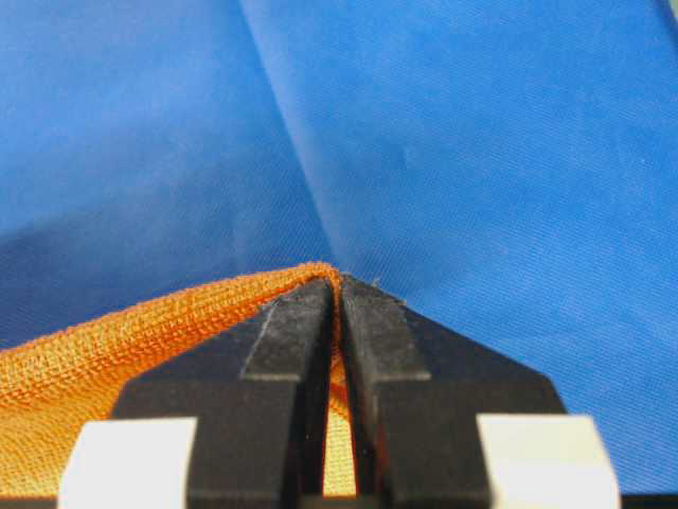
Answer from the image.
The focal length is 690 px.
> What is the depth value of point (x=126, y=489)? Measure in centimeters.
7.6 cm or so.
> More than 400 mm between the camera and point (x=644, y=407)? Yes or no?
no
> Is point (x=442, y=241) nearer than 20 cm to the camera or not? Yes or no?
no
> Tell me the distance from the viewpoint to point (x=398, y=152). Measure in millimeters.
Roughly 265 mm from the viewpoint.
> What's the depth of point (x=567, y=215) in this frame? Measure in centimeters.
26.4 cm, roughly.
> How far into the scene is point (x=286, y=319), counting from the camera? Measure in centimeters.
Estimated at 11.5 cm.
